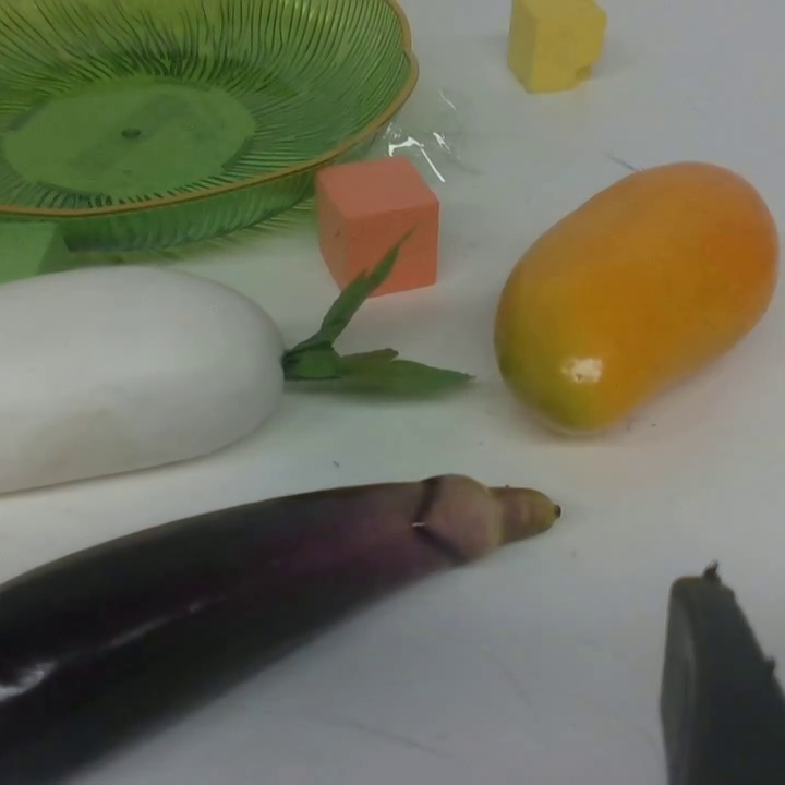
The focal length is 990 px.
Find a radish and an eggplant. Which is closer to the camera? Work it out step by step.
Radish: pixel (94, 372), depth: about 25.8 cm
Eggplant: pixel (99, 644), depth: about 19.8 cm
Comparison: 19.8 < 25.8
Answer: eggplant
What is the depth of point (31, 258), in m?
0.310
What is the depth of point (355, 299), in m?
0.312
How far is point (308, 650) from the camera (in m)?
0.248
